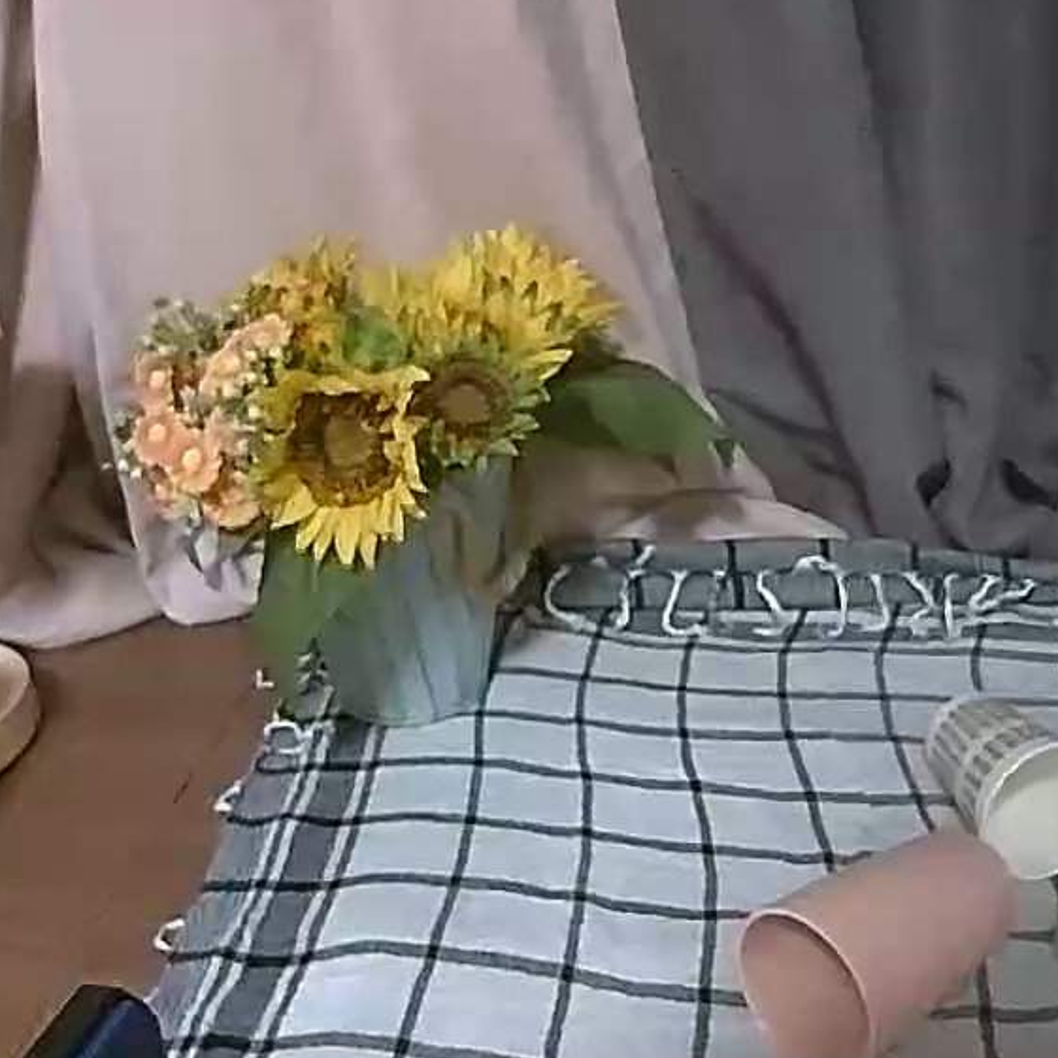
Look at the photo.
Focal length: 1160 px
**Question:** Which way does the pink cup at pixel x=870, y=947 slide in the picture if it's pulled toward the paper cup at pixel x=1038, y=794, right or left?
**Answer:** right

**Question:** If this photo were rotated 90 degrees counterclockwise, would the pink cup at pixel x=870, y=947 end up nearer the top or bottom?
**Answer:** top

